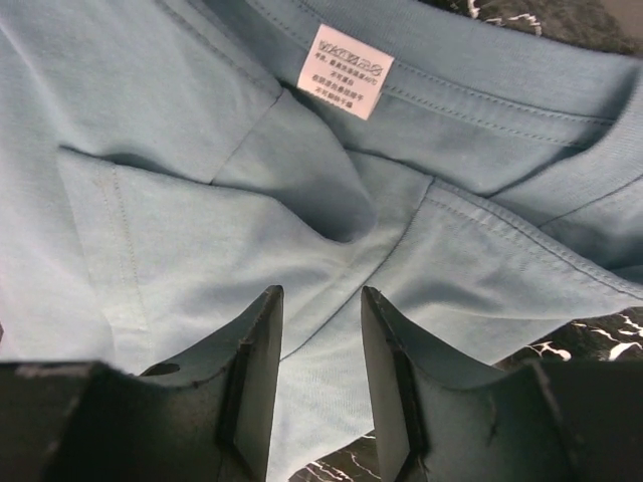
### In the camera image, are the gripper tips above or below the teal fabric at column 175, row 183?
In the camera image, the gripper tips are below the teal fabric at column 175, row 183.

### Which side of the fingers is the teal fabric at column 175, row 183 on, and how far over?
For the teal fabric at column 175, row 183: 6.1cm left.

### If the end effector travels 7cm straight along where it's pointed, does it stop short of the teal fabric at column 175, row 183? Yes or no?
No

